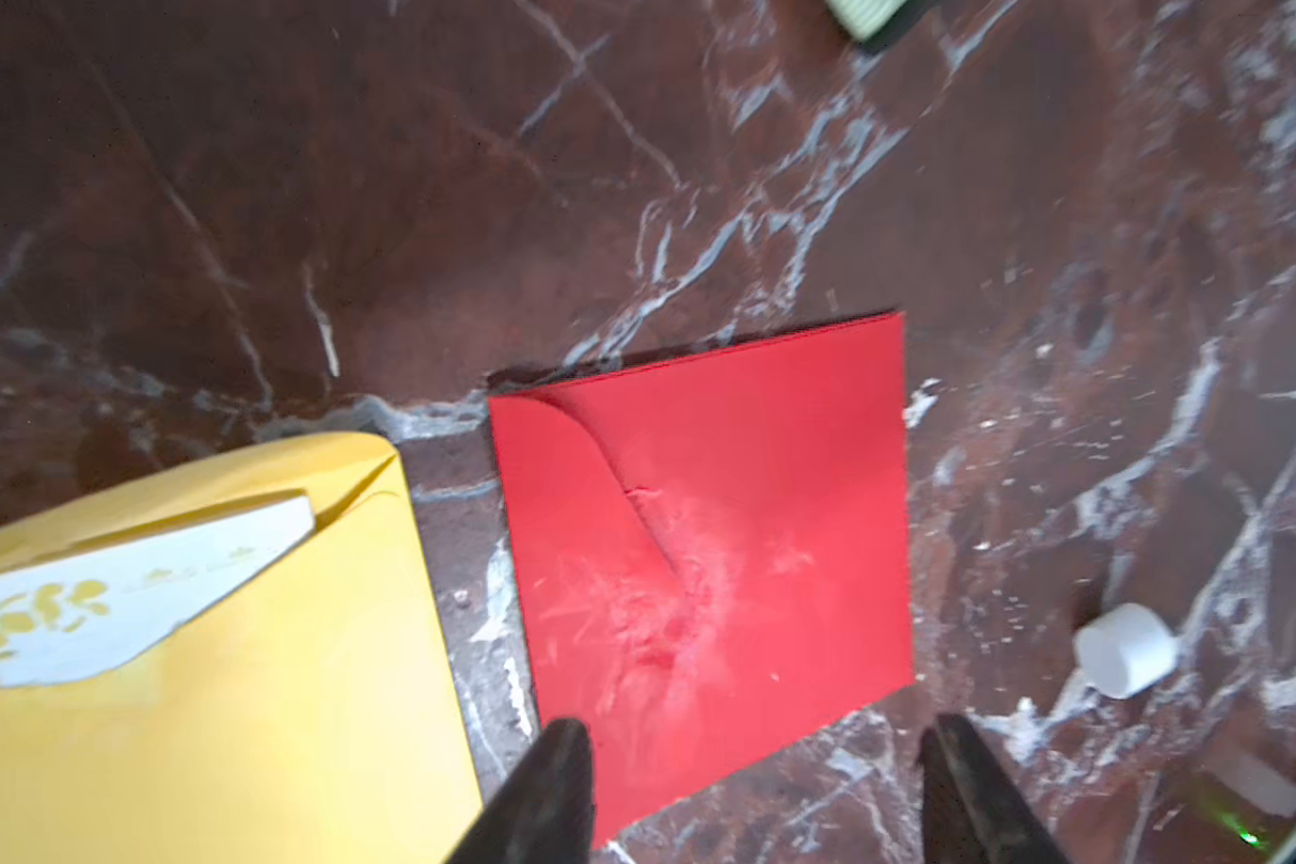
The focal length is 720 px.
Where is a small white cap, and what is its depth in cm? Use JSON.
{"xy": [1127, 655], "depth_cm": 24.2}
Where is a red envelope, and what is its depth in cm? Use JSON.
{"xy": [708, 486], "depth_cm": 17.8}
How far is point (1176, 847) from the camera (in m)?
0.32
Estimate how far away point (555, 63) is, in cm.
14.9
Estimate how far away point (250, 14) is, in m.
0.12
